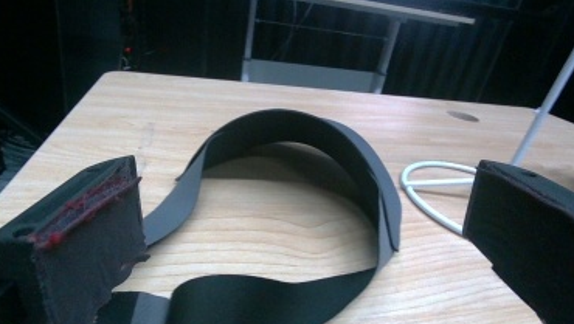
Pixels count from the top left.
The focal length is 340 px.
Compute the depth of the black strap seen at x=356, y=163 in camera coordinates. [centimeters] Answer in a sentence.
The distance between the lens and the black strap seen at x=356, y=163 is 21.9 cm.
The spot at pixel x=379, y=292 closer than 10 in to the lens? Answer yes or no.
yes
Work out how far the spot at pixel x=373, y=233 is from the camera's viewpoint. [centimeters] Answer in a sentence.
Looking through the camera, the spot at pixel x=373, y=233 is about 23.7 cm away.
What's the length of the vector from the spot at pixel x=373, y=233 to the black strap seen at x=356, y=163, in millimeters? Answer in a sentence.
distance from the spot at pixel x=373, y=233 to the black strap seen at x=356, y=163 is roughly 54 mm
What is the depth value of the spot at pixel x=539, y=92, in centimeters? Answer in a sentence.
From where the picture was taken, the spot at pixel x=539, y=92 is about 138.8 cm away.
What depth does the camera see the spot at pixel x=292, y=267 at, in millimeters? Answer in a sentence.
From where the picture was taken, the spot at pixel x=292, y=267 is about 193 mm away.
